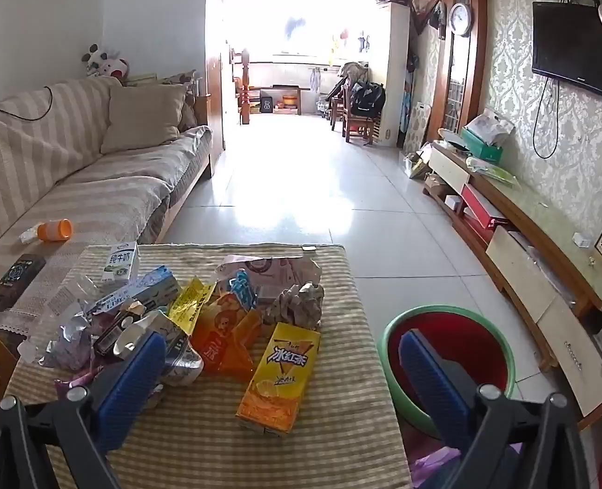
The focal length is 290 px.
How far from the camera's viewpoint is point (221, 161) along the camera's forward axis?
7.373 feet

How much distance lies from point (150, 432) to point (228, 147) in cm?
270.5

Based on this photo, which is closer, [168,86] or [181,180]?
[181,180]

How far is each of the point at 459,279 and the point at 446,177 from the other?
29.17 inches

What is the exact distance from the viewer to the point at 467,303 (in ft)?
3.511

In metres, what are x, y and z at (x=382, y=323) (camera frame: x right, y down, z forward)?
(0.298, 0.283, 0.978)

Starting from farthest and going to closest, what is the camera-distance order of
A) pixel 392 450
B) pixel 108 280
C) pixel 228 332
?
pixel 108 280, pixel 228 332, pixel 392 450

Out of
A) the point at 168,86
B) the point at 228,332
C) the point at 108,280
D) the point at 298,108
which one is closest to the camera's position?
the point at 228,332

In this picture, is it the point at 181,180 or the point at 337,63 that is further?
the point at 337,63

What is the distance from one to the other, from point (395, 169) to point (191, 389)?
2427mm

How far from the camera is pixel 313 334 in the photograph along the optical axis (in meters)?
0.333

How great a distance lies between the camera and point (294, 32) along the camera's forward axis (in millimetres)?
3434

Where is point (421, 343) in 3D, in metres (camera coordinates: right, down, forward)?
(0.046, 0.037, 0.096)

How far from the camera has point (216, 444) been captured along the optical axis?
24.2 centimetres

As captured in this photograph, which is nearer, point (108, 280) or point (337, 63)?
point (108, 280)

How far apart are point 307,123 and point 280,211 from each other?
2.584 meters

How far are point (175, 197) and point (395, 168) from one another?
1.947 meters

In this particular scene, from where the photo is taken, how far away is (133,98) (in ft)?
4.246

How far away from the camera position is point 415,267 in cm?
125.7

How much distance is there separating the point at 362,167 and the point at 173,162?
1.620 metres

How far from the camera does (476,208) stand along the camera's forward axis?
1286 millimetres

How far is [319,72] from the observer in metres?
4.072

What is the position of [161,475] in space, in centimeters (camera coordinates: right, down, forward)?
(-14.1, 24.0, 19.7)
